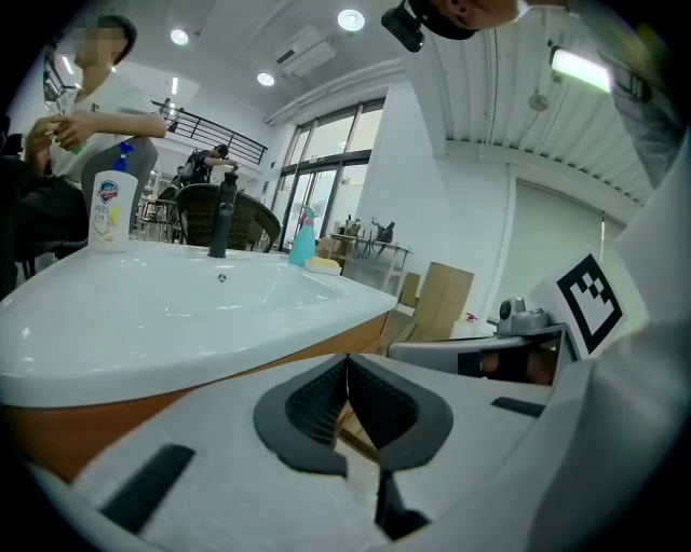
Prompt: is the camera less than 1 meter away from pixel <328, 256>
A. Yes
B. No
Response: B. No

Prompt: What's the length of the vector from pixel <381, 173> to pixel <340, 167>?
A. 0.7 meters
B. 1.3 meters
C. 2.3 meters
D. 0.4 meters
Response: B. 1.3 meters

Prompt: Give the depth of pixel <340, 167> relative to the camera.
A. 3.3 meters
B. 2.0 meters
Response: A. 3.3 meters

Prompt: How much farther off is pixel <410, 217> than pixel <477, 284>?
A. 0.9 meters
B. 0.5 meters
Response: B. 0.5 meters

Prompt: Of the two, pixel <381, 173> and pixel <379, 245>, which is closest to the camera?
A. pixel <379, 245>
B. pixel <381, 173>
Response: A. pixel <379, 245>

